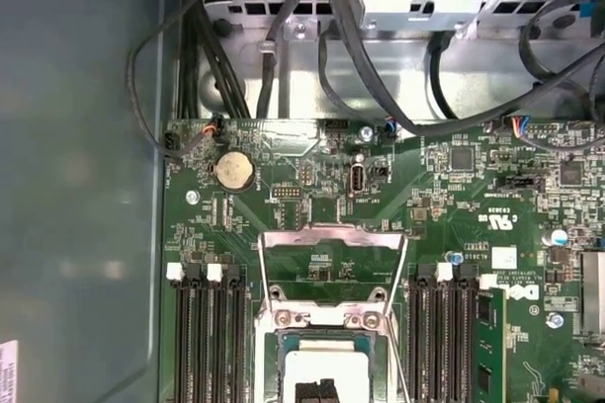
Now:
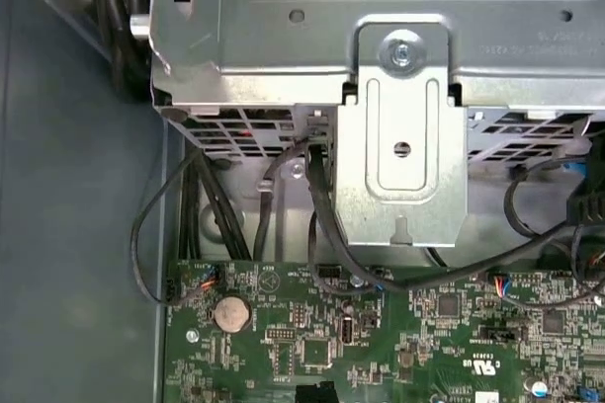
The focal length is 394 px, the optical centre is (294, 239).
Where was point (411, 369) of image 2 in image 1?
[425, 225]
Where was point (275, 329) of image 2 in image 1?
[280, 187]
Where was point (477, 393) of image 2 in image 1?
[494, 249]
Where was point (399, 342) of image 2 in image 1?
[412, 197]
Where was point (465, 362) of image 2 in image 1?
[480, 217]
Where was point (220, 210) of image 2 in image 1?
[221, 72]
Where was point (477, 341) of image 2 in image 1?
[493, 195]
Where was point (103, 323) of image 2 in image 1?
[98, 132]
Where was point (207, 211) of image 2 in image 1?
[206, 78]
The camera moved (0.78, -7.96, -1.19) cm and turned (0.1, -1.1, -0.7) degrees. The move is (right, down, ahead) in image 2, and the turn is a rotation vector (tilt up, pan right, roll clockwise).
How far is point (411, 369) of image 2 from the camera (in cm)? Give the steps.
In image 1: (425, 225)
Lens distortion: small
Corrected for the turn = (425, 225) rotated by (-0.1, 1.1, 0.7) degrees = (434, 227)
Parallax in y = 227 - 369 = -142 px
Pixels from centre = 227 - 239 = -12 px
Depth = (focal length · move down - pixels from centre · move ahead) / parallax = (394 · (-7.96) - (-12) · (-1.19)) / (-142) = (-3136.24 - 14.28) / (-142) = -3150.52 / (-142) = 22.2 cm
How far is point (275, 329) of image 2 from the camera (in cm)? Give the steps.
In image 1: (280, 187)
Lens distortion: small
Corrected for the turn = (280, 187) rotated by (-0.1, 1.1, 0.7) degrees = (288, 188)
Parallax in y = 188 - 329 = -141 px
Pixels from centre = 188 - 239 = -51 px
Depth = (focal length · move down - pixels from centre · move ahead) / parallax = (394 · (-7.96) - (-51) · (-1.19)) / (-141) = (-3136.24 - 60.69) / (-141) = -3196.93 / (-141) = 22.7 cm
